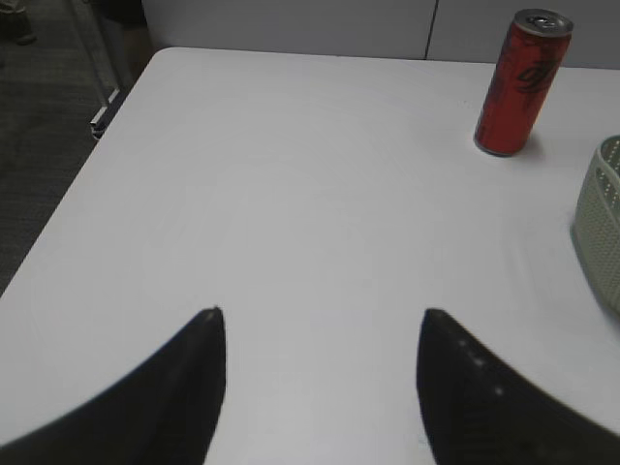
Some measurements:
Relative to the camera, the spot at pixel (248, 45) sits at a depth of 27.5 inches.
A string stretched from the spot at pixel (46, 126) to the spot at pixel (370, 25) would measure 58.5 inches.
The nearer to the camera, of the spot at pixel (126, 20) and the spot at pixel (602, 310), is the spot at pixel (602, 310).
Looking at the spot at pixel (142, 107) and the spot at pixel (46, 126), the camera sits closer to the spot at pixel (142, 107).
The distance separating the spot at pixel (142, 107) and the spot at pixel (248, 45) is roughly 7.5 inches.
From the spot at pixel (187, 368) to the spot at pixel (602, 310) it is 16.5 inches.
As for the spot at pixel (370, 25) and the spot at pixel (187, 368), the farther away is the spot at pixel (370, 25).
